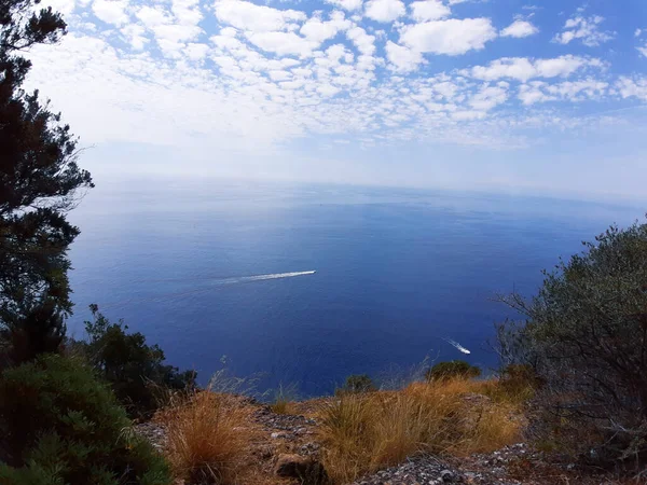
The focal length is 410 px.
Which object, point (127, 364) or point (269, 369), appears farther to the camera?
point (269, 369)

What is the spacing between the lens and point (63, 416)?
191cm

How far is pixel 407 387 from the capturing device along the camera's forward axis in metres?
5.61

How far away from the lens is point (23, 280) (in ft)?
19.0

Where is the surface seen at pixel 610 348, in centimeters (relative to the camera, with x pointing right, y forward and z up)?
(238, 344, -88)

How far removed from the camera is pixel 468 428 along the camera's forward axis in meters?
3.91

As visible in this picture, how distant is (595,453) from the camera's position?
3.13m

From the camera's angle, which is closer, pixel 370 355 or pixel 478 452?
pixel 478 452

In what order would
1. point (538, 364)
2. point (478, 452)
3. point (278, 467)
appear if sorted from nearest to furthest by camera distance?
point (278, 467) < point (478, 452) < point (538, 364)

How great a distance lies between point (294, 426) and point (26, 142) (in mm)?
4075

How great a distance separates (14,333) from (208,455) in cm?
260

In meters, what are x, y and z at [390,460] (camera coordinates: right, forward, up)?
(0.52, 3.22, -1.69)

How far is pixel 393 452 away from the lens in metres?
3.25

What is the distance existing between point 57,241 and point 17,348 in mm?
2665

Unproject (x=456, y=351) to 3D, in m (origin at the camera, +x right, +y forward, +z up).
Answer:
(9.01, 28.06, -7.41)

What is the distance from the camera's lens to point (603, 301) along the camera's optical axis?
132 inches

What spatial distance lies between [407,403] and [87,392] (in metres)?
2.78

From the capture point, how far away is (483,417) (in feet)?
14.4

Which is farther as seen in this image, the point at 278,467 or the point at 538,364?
the point at 538,364

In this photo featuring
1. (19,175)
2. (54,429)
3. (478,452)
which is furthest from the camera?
(19,175)

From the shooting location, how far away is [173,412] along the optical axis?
336cm

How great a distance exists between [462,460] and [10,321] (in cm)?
530

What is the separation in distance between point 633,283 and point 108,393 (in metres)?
3.87
